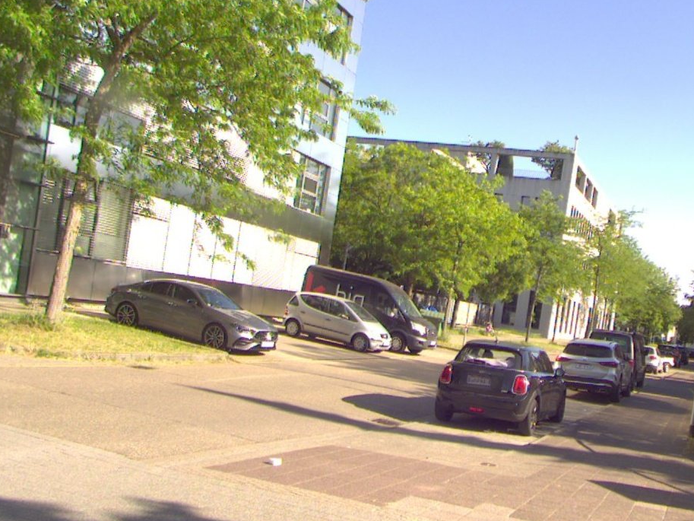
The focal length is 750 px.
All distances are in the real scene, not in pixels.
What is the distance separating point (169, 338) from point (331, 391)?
5645 millimetres

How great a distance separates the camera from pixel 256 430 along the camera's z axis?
9.38 meters

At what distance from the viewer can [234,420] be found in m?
9.89

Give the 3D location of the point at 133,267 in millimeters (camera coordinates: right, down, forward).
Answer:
(-6471, 259, 24198)

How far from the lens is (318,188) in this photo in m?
33.8

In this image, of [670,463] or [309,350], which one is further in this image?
[309,350]

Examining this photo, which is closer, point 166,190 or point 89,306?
point 166,190

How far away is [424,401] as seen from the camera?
48.9 feet

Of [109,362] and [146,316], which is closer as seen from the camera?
[109,362]

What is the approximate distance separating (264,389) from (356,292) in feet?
48.3

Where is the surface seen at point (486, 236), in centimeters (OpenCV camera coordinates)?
(646, -107, 3444)

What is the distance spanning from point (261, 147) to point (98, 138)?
3.19m

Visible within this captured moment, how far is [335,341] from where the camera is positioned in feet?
83.3

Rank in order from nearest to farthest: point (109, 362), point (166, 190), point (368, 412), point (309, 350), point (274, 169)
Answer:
point (368, 412)
point (109, 362)
point (274, 169)
point (166, 190)
point (309, 350)

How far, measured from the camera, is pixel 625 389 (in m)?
20.5

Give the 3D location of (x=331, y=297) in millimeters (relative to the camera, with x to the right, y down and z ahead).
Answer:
(-477, 1239, 25851)

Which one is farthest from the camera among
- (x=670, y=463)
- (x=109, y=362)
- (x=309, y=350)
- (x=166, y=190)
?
(x=309, y=350)

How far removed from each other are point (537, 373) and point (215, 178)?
32.5ft

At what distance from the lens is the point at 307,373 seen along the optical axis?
16.8 metres

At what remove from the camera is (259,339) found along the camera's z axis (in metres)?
18.5

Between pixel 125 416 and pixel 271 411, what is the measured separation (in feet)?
8.02

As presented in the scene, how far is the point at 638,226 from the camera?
7053 cm

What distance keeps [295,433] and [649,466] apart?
4.82 meters
